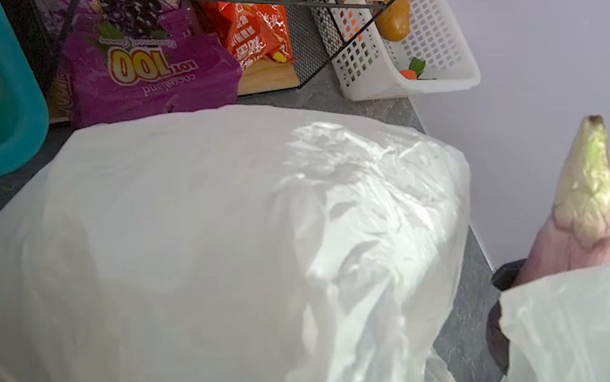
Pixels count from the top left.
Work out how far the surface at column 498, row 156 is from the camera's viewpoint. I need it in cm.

70.9 cm.

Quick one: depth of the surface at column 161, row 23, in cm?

35.7 cm.

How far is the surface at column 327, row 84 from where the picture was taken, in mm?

581 mm.

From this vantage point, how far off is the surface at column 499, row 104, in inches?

27.0 in.

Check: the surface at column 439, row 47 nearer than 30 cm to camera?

No.

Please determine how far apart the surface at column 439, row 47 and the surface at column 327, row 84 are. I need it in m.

0.237 m.

